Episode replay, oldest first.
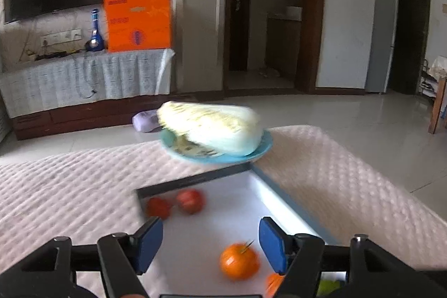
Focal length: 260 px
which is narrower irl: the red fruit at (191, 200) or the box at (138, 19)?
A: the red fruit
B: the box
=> A
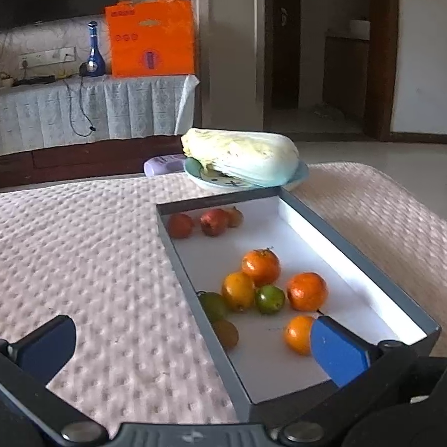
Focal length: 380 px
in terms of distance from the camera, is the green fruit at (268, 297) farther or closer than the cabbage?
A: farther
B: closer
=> B
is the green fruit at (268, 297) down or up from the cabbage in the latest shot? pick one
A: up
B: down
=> B
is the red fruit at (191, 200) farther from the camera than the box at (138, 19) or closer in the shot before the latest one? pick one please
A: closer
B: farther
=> A
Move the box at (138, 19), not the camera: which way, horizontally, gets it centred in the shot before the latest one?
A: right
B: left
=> A
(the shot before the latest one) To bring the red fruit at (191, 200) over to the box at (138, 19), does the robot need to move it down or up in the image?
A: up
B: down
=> A
